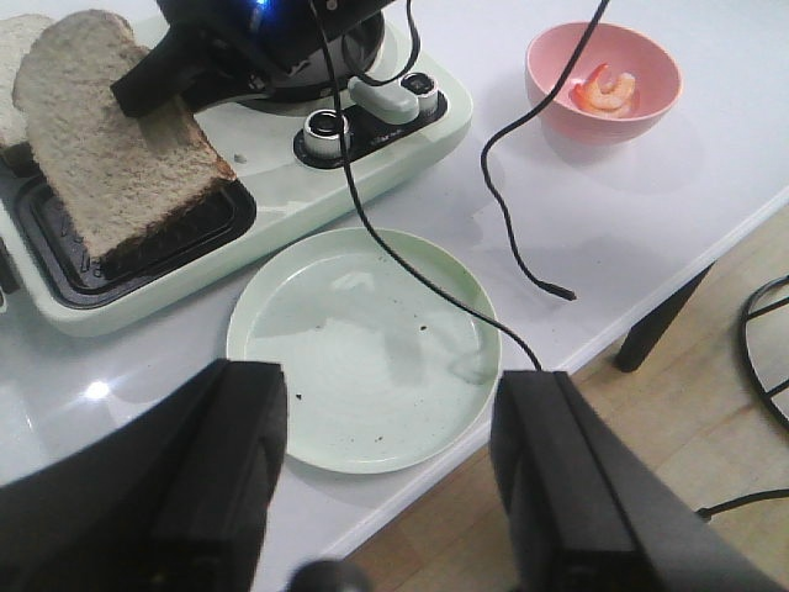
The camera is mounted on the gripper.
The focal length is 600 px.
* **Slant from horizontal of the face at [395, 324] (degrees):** 1 degree
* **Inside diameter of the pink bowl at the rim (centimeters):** 12.8 centimetres
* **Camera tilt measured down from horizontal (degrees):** 59 degrees
